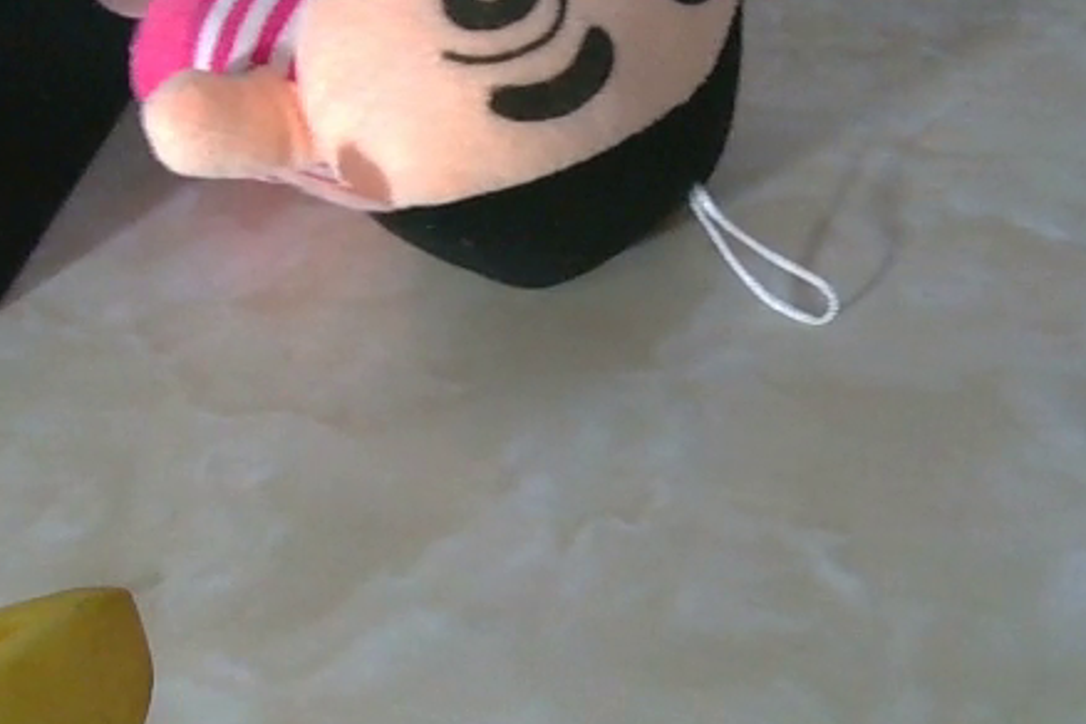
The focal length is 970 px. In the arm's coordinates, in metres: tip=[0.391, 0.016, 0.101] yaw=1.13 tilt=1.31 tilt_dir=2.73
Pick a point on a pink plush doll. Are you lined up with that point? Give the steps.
Pink plush doll: pixel (452, 63)
Where the gripper would land if it went straight down: below the picture
Error right in the picture: about -0.040 m
Error up in the picture: about 0.132 m
Picture right, in the arm's axes = (cos(yaw), sin(yaw)) = (cos(1.13), sin(1.13)) = (0.427, 0.904)
Picture up, in the arm's axes = (-sin(yaw), cos(yaw)) = (-0.904, 0.427)
Move = error right * picture right + error up * picture up = -0.040 * (0.427, 0.904) + 0.132 * (-0.904, 0.427) = (-0.136, 0.020) m
Target = tip + move = (0.391, 0.016) + (-0.136, 0.020) = (0.255, 0.036) m
Distance to move = sqrt((-0.136)^2 + 0.020^2) = 0.137 m
Lined up (within 0.02 m)? 0.137 >= 0.02, so no
